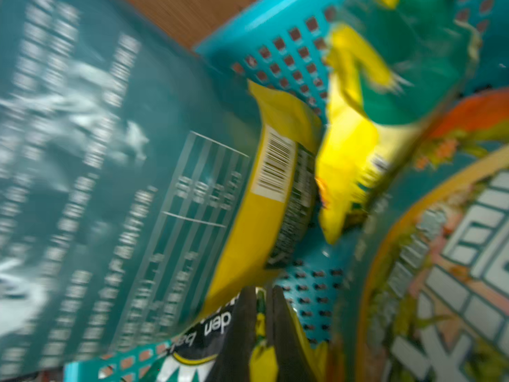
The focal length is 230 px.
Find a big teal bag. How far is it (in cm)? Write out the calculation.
Position in the image: (121, 193)
Edge pixels: (122, 2), (122, 349)
Size in pixels = 349 - 2 = 347 px
Actual size ≈ 14.4 cm
Depth = focal length × actual size / size in pixels = 230 × 14.4 / 347 = 9.5 cm
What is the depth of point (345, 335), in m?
0.10
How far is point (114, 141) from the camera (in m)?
0.09
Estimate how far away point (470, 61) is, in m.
0.09
